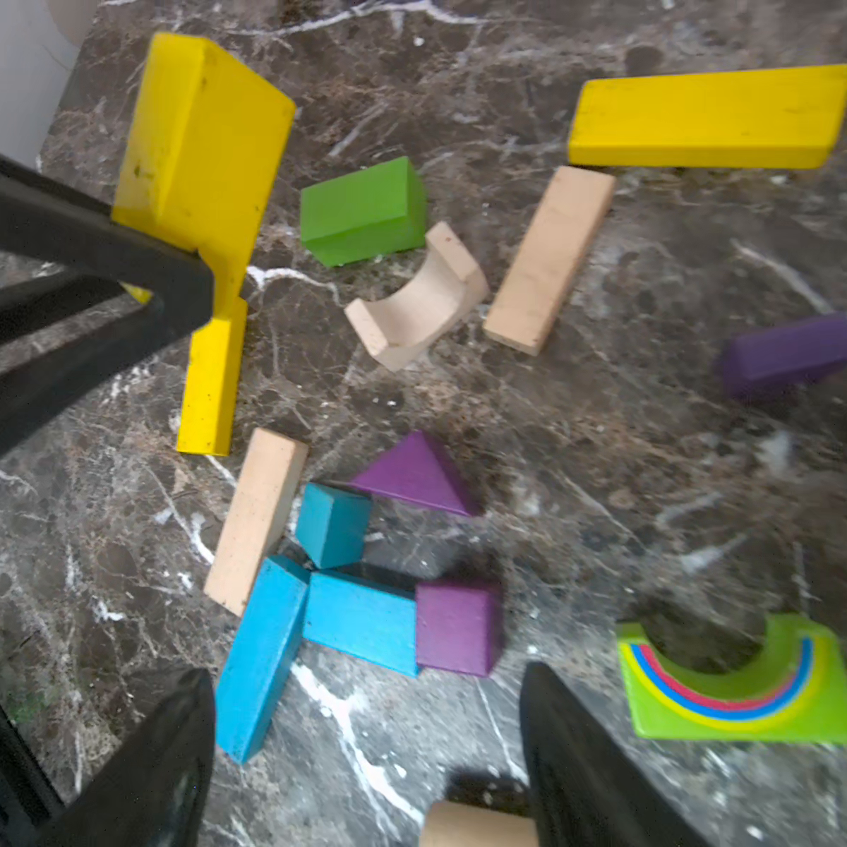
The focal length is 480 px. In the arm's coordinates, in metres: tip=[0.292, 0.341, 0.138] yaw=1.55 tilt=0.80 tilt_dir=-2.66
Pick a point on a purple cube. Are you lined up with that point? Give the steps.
Purple cube: pixel (458, 626)
Where the gripper would land, going straight down: (481, 618)
Gap right in the picture ~ -0.009 m
Gap up in the picture ~ -0.004 m
Picture right, in the arm's axes = (cos(yaw), sin(yaw)) = (cos(1.55), sin(1.55)) = (0.021, 1.000)
Picture up, in the arm's axes = (-sin(yaw), cos(yaw)) = (-1.000, 0.021)
Move = gap right * picture right + gap up * picture up = -0.009 * (0.021, 1.000) + (-0.004) * (-1.000, 0.021) = (0.004, -0.009) m
Target = tip + move = (0.292, 0.341) + (0.004, -0.009) = (0.296, 0.332) m
Length of the move = sqrt(0.004**2 + (-0.009)**2) = 0.010 m
Lined up (within 0.02 m)? 0.010 < 0.02, so yes
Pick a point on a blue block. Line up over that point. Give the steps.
Blue block: pixel (363, 619)
Where the gripper would land, going straight down: (481, 618)
Gap right in the picture ~ -0.057 m
Gap up in the picture ~ -0.007 m
Picture right, in the arm's axes = (cos(yaw), sin(yaw)) = (cos(1.55), sin(1.55)) = (0.021, 1.000)
Picture up, in the arm's axes = (-sin(yaw), cos(yaw)) = (-1.000, 0.021)
Move = gap right * picture right + gap up * picture up = -0.057 * (0.021, 1.000) + (-0.007) * (-1.000, 0.021) = (0.006, -0.057) m
Target = tip + move = (0.292, 0.341) + (0.006, -0.057) = (0.298, 0.284) m
Length of the move = sqrt(0.006**2 + (-0.057)**2) = 0.057 m
Lined up before moving (within 0.02 m)? 0.057 >= 0.02, so no
